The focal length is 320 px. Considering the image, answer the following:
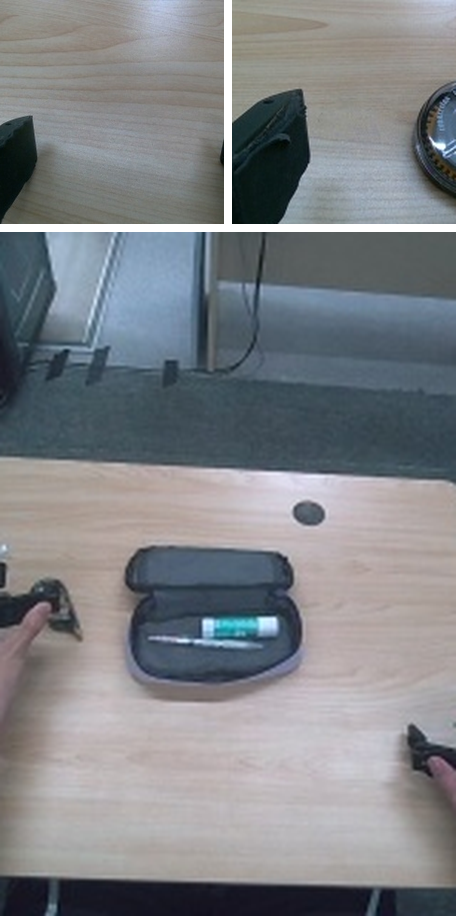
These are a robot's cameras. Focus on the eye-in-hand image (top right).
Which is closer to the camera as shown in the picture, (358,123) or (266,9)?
(358,123)

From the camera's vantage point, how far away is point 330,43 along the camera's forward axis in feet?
0.539

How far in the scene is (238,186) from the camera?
69 mm

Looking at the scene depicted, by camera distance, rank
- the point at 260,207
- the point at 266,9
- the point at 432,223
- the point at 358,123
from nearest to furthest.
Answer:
1. the point at 260,207
2. the point at 432,223
3. the point at 358,123
4. the point at 266,9

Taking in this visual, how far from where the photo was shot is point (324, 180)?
13.3cm

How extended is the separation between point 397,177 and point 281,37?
0.294 feet

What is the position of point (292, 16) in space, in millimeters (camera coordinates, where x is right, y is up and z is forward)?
(-26, 49, 174)

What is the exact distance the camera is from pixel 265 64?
0.528 ft

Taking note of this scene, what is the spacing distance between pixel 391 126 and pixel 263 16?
0.088 m

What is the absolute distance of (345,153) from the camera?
0.452 feet

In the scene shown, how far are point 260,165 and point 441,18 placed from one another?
13.2cm

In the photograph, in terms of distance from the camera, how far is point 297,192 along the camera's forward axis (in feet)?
0.434

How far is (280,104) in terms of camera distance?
9.1 cm

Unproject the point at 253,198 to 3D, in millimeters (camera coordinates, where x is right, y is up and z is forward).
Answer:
(-18, -18, 74)

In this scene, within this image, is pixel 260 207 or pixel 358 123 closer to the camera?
pixel 260 207

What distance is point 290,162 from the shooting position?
0.301ft

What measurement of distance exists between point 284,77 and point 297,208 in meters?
0.060

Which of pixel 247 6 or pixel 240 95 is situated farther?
pixel 247 6

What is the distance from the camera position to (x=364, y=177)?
13.2 centimetres

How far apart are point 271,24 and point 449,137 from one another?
0.107 m

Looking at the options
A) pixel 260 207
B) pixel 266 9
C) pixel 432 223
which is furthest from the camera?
pixel 266 9

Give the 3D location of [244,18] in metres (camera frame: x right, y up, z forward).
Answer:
(-0.049, 0.047, 0.175)

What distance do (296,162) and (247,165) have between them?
0.98 inches
